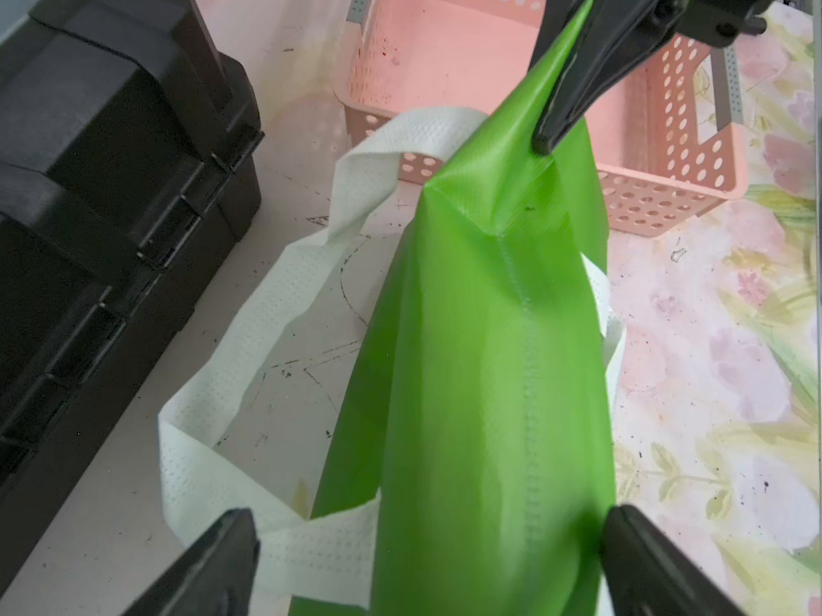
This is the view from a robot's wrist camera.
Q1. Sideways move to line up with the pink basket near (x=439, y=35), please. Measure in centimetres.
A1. Right by 1.0 centimetres.

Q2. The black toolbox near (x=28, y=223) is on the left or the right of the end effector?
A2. Left.

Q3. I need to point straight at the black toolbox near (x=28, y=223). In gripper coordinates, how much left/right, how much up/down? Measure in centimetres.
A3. Left by 13.7 centimetres; up by 3.7 centimetres.

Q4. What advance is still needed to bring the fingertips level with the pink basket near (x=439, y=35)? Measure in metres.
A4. 0.408 metres.

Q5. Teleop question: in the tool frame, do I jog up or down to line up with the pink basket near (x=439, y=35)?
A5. Up.

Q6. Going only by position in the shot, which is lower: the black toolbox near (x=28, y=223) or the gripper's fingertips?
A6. The gripper's fingertips.

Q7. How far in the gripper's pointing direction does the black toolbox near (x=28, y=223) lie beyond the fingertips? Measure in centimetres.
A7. 8.1 centimetres.

